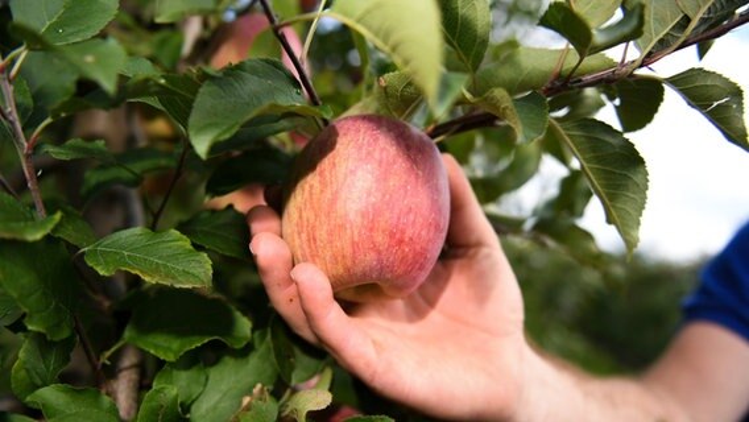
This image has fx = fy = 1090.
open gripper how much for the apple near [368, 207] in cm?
~7.5 centimeters
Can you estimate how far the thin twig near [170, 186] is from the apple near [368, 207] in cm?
~10.5 centimeters
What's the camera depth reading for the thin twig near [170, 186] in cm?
~52.7 centimeters
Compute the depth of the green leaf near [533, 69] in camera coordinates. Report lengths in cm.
~50.5 centimeters
